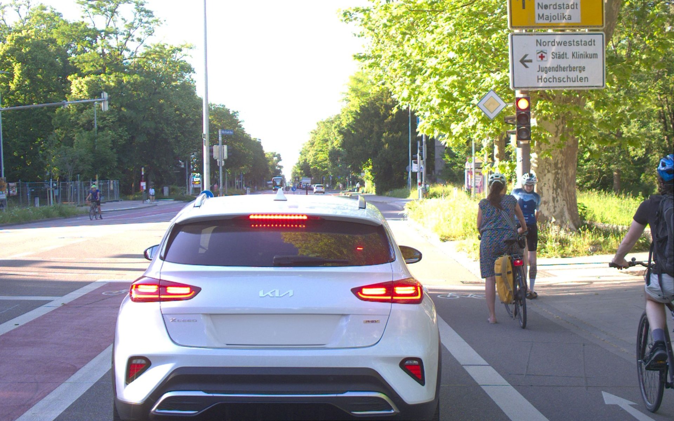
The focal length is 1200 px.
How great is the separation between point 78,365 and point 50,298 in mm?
6077

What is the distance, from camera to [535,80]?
2212 centimetres

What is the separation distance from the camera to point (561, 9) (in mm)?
22188

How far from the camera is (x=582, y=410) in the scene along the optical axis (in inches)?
334

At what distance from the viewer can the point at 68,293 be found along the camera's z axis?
17.2 metres

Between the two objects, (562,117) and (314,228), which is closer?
(314,228)

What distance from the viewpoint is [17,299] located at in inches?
639

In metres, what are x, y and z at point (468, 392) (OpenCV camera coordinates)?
(1.03, 1.42, 9.24)

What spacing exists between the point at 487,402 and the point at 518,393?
21.9 inches

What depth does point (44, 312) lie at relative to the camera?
14.6m

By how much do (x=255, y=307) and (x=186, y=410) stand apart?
637 mm

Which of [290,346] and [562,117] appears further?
[562,117]

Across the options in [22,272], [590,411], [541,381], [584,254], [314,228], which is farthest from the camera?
[584,254]

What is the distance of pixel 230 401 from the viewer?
19.8ft

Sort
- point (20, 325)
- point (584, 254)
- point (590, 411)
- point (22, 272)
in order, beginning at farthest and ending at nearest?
point (584, 254) > point (22, 272) > point (20, 325) > point (590, 411)

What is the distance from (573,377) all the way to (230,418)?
15.4ft

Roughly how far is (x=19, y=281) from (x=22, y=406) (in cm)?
1080

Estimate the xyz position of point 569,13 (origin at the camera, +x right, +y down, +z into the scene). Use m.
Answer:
(4.34, -3.53, 22.20)

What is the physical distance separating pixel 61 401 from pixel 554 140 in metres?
17.5

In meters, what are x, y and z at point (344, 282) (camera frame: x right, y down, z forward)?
(0.05, 0.38, 6.14)

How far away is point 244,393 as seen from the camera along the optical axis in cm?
600

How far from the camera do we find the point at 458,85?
2353 cm

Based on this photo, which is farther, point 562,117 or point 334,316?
point 562,117
